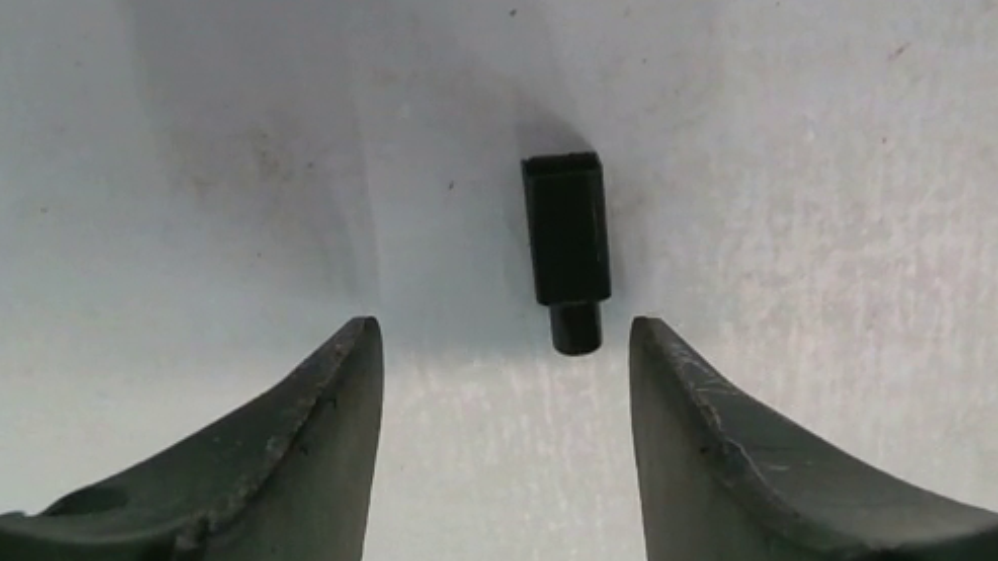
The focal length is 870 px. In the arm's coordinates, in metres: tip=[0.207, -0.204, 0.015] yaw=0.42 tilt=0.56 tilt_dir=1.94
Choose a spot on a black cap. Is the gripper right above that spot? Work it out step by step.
Black cap: pixel (565, 177)
Where the gripper would land: (504, 311)
Gap right in the picture ~ 0.010 m
Gap up in the picture ~ 0.028 m
Picture right, in the arm's axes = (cos(yaw), sin(yaw)) = (cos(0.42), sin(0.42)) = (0.913, 0.408)
Picture up, in the arm's axes = (-sin(yaw), cos(yaw)) = (-0.408, 0.913)
Move = gap right * picture right + gap up * picture up = 0.010 * (0.913, 0.408) + 0.028 * (-0.408, 0.913) = (-0.002, 0.030) m
Target = tip + move = (0.207, -0.204) + (-0.002, 0.030) = (0.205, -0.174) m
Distance to move = sqrt((-0.002)**2 + 0.030**2) = 0.030 m
Lined up (within 0.02 m)? 0.030 >= 0.02, so no
